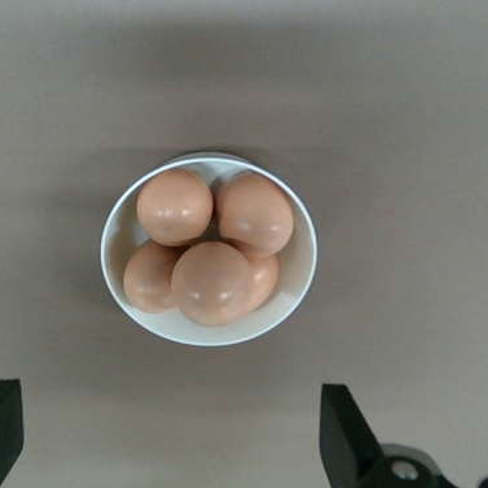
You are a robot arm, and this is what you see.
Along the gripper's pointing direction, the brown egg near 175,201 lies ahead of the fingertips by 10.0 cm.
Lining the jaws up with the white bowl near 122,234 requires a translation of 3.7 cm to the left and 3.1 cm up.
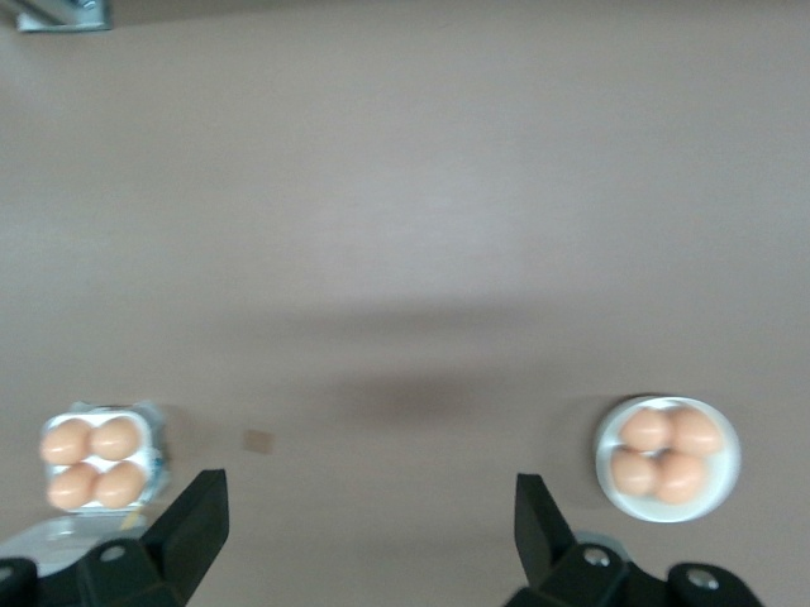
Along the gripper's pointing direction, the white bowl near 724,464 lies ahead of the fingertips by 26.9 cm.
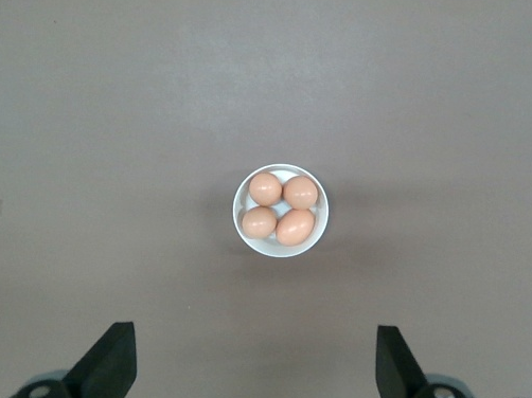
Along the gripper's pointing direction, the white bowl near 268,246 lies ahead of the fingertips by 35.6 cm.
